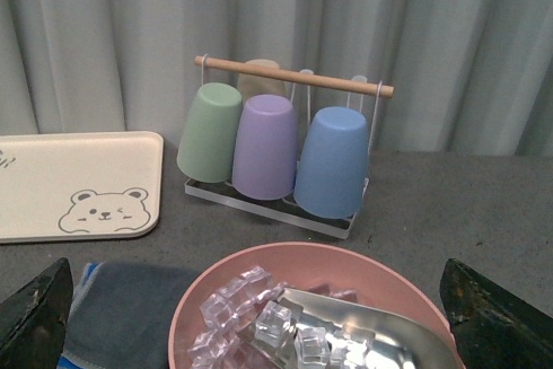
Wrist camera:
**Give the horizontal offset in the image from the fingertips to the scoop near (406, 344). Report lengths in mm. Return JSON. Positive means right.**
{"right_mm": 125}

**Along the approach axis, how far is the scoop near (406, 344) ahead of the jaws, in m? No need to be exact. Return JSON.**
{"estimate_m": 0.13}

